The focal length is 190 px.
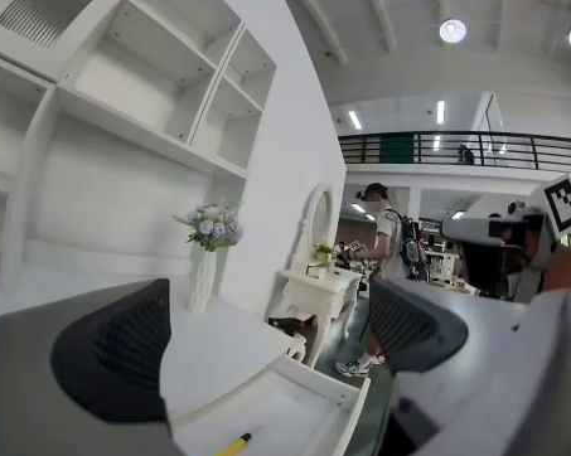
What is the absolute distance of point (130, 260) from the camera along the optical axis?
619 millimetres

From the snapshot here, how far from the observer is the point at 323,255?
185.2 centimetres

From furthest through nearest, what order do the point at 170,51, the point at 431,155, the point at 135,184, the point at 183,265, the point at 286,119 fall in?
the point at 431,155 > the point at 286,119 > the point at 183,265 > the point at 135,184 > the point at 170,51

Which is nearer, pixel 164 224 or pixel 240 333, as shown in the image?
pixel 240 333

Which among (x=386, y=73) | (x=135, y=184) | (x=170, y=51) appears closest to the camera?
(x=170, y=51)

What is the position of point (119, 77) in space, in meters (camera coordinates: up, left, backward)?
(0.503, 0.591, -0.391)

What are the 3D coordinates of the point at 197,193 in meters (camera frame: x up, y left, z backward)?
(0.156, 0.422, -0.841)

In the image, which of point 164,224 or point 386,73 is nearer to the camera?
point 164,224

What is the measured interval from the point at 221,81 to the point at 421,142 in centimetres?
465.6

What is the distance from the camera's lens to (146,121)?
21.11 inches

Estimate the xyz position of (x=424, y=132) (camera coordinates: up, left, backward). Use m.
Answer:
(1.961, -3.139, -3.380)

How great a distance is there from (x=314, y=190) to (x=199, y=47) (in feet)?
4.78

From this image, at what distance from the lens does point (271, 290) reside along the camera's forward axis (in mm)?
1507

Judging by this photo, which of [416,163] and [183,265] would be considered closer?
[183,265]

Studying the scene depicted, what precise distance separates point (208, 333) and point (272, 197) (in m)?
0.94

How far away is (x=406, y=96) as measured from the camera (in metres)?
3.62

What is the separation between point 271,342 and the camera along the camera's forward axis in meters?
0.55

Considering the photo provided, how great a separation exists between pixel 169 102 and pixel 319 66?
5.75m

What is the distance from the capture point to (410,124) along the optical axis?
15.725 ft

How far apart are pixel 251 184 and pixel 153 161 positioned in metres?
0.56

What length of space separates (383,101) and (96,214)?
6173 millimetres

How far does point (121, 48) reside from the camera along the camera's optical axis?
34.3cm

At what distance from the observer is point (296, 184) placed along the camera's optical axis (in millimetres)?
1498
